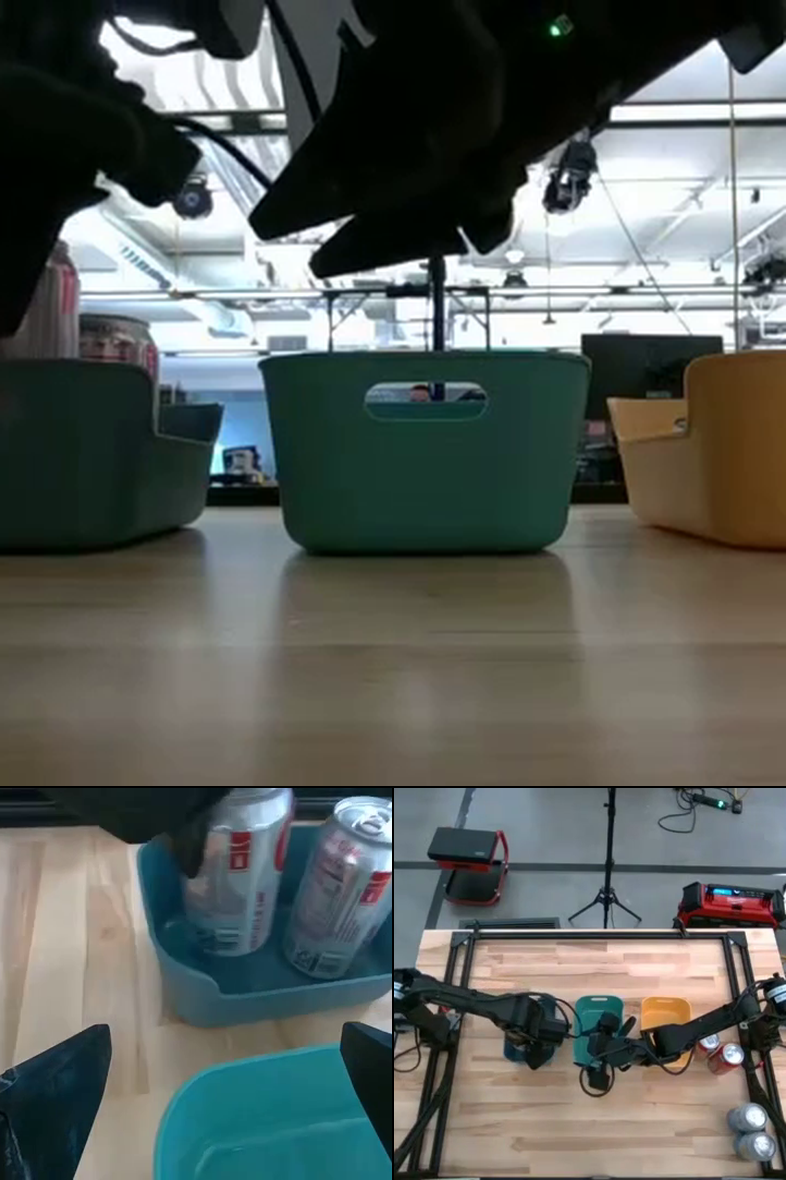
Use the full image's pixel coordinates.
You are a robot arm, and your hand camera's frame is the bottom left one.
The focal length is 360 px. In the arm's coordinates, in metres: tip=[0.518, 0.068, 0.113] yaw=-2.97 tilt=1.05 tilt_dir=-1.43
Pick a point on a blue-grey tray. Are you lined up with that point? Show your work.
Blue-grey tray: at (312, 989)
Where the gripper would land if lowered vertically: (210, 1148)
Error right in the image ≈ 0.064 m
Error up in the image ≈ 0.086 m
Image right, in the arm's axes = (cos(yaw), sin(yaw)) = (cos(-2.97), sin(-2.97)) = (-0.985, -0.171)
Image up, in the arm's axes = (-sin(yaw), cos(yaw)) = (0.171, -0.985)
Move = error right × image right + error up × image up = 0.064 × (-0.985, -0.171) + 0.086 × (0.171, -0.985) = (-0.048, -0.096) m
Target = tip + move = (0.518, 0.068) + (-0.048, -0.096) = (0.470, -0.028) m
Length of the move = √((-0.048)² + (-0.096)²) = 0.107 m
Lined up (within 0.02 m)? 0.107 ≥ 0.02, so no
